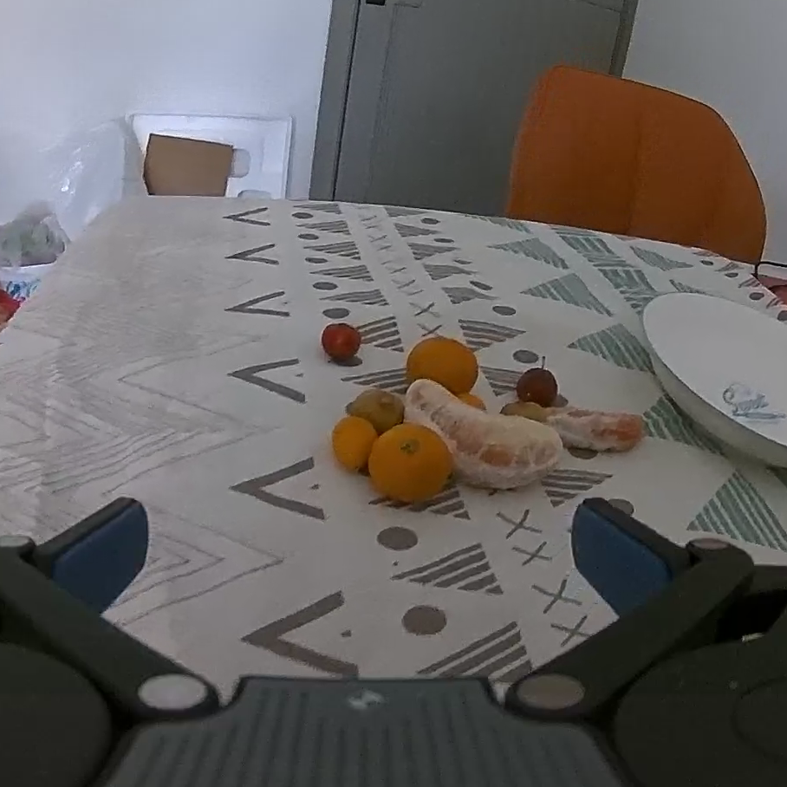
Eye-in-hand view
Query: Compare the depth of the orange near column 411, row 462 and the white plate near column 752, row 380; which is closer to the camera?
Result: The orange.
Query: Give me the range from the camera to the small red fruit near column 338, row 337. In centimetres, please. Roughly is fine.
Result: 39 cm.
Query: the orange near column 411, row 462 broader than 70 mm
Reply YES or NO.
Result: NO.
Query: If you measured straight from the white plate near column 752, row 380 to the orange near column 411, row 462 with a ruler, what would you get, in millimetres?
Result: 316 mm.
